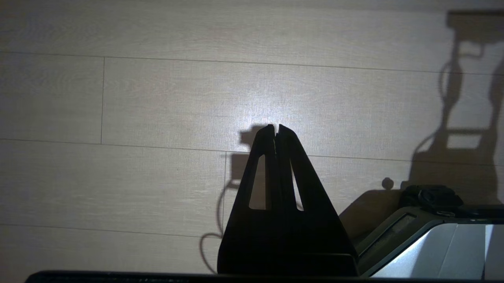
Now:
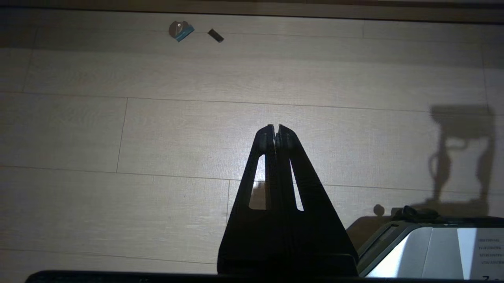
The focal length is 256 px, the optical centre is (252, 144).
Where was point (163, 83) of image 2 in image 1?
[144, 39]
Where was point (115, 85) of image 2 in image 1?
[88, 41]
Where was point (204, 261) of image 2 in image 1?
[202, 235]
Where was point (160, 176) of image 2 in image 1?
[150, 148]
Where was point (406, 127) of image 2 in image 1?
[427, 92]
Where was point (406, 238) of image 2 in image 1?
[426, 235]
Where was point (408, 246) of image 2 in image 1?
[427, 243]
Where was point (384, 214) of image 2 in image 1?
[393, 187]
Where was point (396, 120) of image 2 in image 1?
[417, 83]
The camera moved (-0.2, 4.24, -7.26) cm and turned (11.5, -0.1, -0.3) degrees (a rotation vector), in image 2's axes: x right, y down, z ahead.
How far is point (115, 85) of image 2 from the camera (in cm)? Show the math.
Match in image 1: (88, 41)
Lens distortion: small
Corrected for the turn = (88, 41) rotated by (-11.5, 0.1, 0.3) degrees = (98, 96)
Disparity in x = 98 - 115 = -17 px
Pixels from centre = 98 - 252 = -154 px
Depth = (focal length * move right - pixels from centre * move ahead) / disparity = (256 * (-0.2) - (-154) * (-7.26)) / (-17) = (-51.2 - 1118.04) / (-17) = -1169.24 / (-17) = 68.8 cm
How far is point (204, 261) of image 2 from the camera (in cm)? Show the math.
Match in image 1: (202, 235)
Lens distortion: small
Corrected for the turn = (202, 235) rotated by (-11.5, 0.1, 0.3) degrees = (197, 298)
Disparity in y = 298 - 261 = 37 px
Pixels from centre = 298 - 144 = 154 px
Depth = (focal length * move down - pixels from centre * move ahead) / disparity = (256 * 4.24 - 154 * (-7.26)) / 37 = (1085.44 - (-1118.04)) / 37 = 2203.48 / 37 = 59.6 cm
